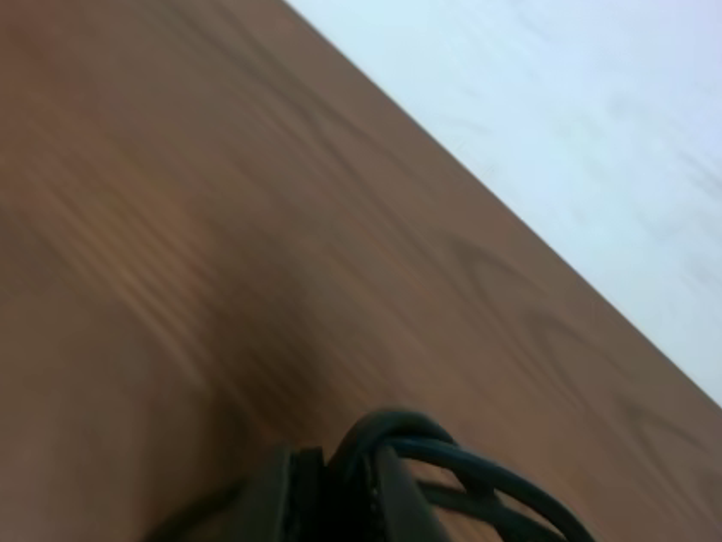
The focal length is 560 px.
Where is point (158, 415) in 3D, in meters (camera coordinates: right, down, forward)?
(-0.107, 0.076, 0.286)

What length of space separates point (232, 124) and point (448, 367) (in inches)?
9.62

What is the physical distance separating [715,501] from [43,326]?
21.06 inches

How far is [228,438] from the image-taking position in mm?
299

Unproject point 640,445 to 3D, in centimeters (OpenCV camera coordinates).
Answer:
(23.2, 14.5, 46.9)

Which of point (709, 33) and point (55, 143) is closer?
point (55, 143)

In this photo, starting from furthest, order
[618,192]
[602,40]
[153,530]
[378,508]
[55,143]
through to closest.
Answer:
[618,192] > [602,40] > [55,143] > [153,530] > [378,508]

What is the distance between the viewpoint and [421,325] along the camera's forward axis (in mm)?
414

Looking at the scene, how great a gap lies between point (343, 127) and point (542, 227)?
0.214 meters

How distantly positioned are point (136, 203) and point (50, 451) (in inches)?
6.24

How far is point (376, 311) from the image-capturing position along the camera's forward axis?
15.74 inches

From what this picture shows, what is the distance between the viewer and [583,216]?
51.9 cm

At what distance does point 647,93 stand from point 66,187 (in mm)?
425

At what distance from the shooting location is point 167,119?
394mm

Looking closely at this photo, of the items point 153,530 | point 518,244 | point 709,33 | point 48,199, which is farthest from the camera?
point 518,244

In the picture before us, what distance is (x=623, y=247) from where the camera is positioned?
20.35 inches

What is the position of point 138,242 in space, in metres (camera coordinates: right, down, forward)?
(-0.136, -0.017, 0.332)

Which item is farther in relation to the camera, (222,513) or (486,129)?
(486,129)

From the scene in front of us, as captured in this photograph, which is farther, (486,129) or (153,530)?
(486,129)

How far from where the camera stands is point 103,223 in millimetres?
327

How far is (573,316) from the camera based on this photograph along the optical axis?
1.684 feet

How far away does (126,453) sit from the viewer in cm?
26.9

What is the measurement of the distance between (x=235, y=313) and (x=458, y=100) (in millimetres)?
303
